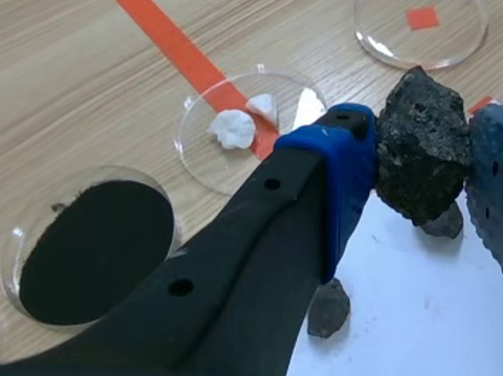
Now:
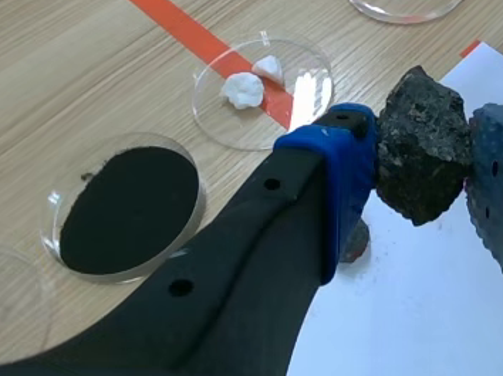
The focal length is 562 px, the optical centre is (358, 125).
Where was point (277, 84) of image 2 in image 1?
[271, 124]
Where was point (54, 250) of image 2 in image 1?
[12, 289]
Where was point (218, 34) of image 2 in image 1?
[214, 62]
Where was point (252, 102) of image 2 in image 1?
[241, 144]
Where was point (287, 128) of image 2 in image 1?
hidden
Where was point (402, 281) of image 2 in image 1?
[380, 364]
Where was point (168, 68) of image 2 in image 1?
[158, 94]
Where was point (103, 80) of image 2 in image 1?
[88, 99]
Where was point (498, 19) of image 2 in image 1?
out of view
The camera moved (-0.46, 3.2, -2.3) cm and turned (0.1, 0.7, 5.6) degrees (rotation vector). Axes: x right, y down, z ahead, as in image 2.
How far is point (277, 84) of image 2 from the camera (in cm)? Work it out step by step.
Same point in image 1: (271, 124)
Lens distortion: small
With the camera's turn undone = (271, 124) rotated by (-0.1, -0.7, -5.6) degrees = (264, 134)
Parallax in y = 134 − 84 = 50 px
Pixels from centre = 134 − 125 = 9 px
Depth = (focal length × move down − pixels from centre × move ahead) / parallax = (562 × 3.2 − 9 × (-2.3)) / 50 = (1798.4 − (-20.7)) / 50 = 1819.1 / 50 = 36.4 cm
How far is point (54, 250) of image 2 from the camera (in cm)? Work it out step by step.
Same point in image 1: (12, 289)
Lens distortion: too large to triangulate
Estimated depth ≈ 30.3 cm
